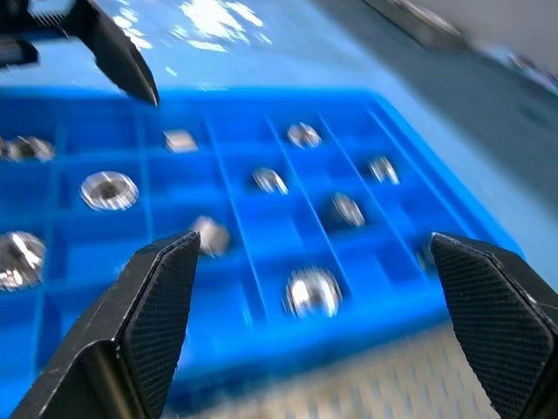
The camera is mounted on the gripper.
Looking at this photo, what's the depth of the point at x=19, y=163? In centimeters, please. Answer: 22.3 cm from the camera.
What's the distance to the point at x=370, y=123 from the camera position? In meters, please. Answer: Its depth is about 0.336 m.
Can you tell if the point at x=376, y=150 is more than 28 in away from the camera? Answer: Nope
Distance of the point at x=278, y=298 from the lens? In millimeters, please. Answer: Roughly 216 mm from the viewpoint.
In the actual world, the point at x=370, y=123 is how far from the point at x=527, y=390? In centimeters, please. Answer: They're about 30.1 cm apart.
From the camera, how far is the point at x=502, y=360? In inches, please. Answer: Close to 2.8 in.
